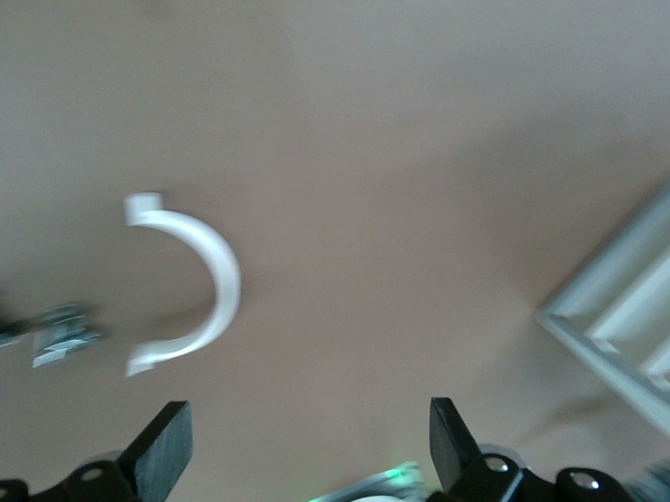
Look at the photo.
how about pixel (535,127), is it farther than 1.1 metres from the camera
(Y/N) N
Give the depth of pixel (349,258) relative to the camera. about 0.463 metres
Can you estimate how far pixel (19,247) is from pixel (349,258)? about 0.324 metres
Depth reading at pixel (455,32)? about 0.395 metres
